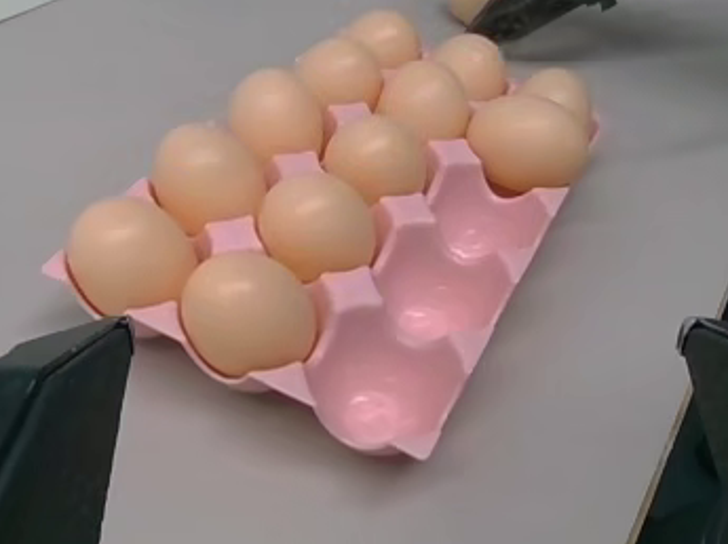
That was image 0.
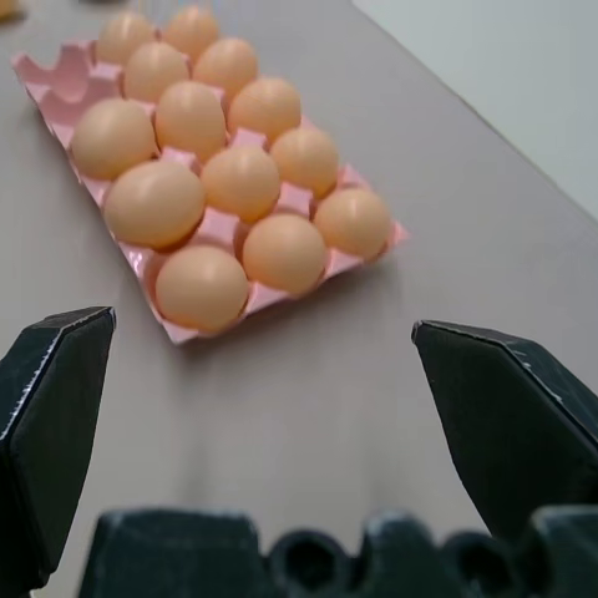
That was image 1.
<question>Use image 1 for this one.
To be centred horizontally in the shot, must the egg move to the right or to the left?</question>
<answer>right</answer>
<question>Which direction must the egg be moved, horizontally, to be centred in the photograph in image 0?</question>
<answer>right</answer>
